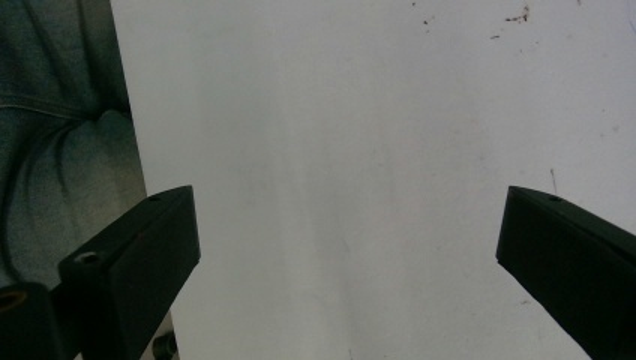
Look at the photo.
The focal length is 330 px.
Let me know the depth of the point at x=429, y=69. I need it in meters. 0.191
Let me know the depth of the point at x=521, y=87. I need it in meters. 0.188
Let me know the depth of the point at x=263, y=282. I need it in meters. 0.192
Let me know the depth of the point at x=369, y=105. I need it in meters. 0.192
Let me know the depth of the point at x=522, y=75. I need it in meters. 0.188
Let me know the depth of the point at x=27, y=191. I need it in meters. 0.287
